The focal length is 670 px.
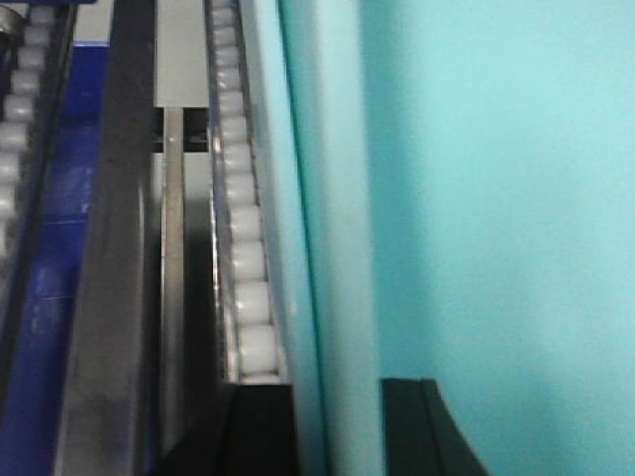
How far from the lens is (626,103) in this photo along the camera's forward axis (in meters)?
0.204

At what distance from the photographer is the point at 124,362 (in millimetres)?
347

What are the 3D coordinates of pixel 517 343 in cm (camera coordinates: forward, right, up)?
(19.9, 5.9, -3.1)

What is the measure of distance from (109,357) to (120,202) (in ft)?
0.363

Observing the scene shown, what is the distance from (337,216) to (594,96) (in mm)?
152

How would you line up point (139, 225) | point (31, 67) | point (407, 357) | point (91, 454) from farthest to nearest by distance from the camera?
point (31, 67) → point (139, 225) → point (91, 454) → point (407, 357)

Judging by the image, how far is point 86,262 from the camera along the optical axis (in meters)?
0.385

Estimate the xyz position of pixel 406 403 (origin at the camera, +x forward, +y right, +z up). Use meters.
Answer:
(0.096, 0.013, -0.024)

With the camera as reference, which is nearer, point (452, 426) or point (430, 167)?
point (452, 426)

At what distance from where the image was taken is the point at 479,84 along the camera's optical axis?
20.3cm

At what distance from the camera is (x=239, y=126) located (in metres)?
0.540

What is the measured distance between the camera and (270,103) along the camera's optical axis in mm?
106

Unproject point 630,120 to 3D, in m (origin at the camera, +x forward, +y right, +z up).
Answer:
(0.204, 0.095, 0.036)

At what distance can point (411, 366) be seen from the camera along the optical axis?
0.198m

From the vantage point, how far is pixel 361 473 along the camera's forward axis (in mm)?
78

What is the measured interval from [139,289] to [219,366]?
0.065m

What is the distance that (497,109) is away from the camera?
203 millimetres

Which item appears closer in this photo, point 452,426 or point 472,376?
point 452,426

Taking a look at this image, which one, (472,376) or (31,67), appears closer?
(472,376)

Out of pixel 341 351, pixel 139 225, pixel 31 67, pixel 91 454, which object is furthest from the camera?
pixel 31 67

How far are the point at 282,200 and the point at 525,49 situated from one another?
0.445ft

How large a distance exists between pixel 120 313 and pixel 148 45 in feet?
0.916
